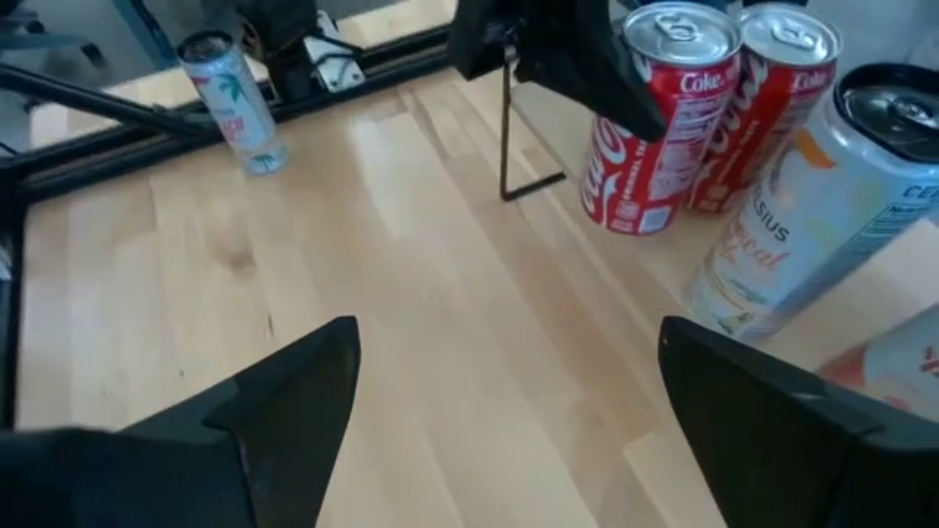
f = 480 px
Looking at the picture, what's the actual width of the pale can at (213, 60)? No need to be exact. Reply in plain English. For the pale can at (213, 60), the width is 55 millimetres.
